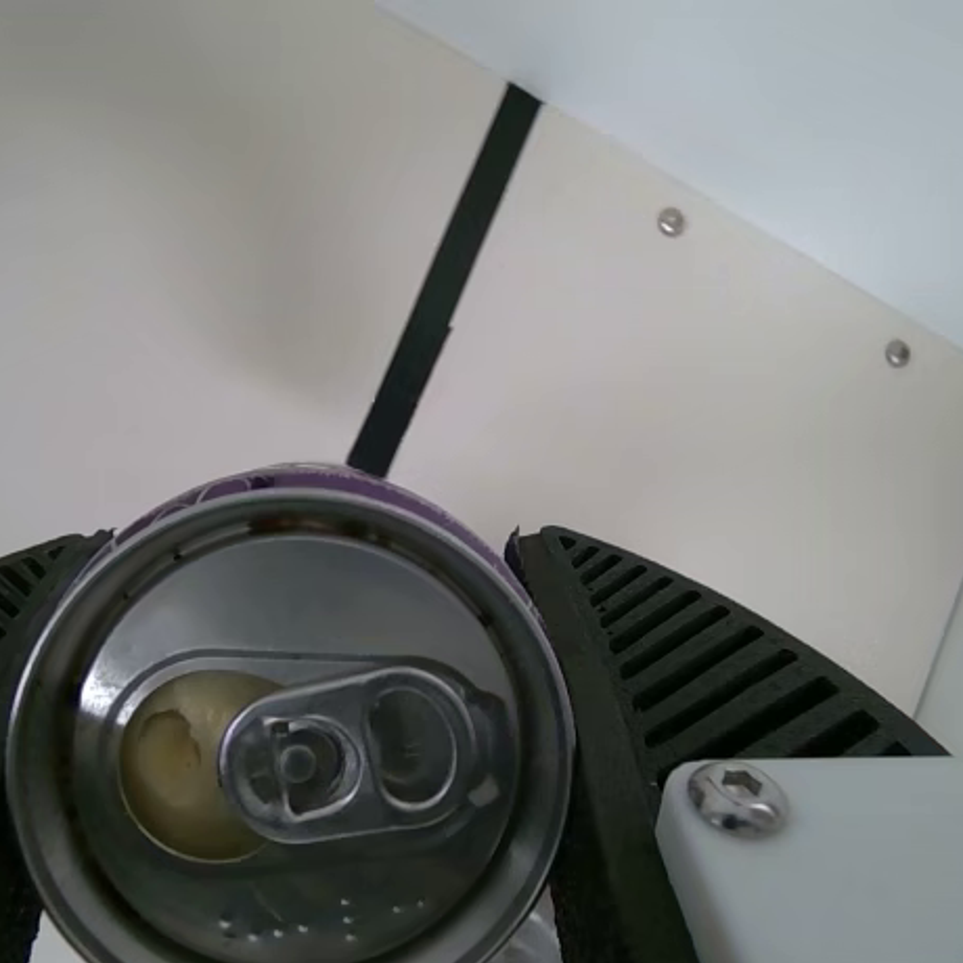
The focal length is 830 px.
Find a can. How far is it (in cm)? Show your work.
Location: (294, 731)
Endpoints: (9, 734), (572, 734)
Size in the image = 572 − 9 = 563 px
True size ≈ 5.5 cm
Depth = focal length × true size ÷ size in the image = 830 × 5.5 ÷ 563 = 8.1 cm
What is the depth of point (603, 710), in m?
0.081
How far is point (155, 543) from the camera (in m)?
0.084
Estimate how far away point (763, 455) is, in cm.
39.7
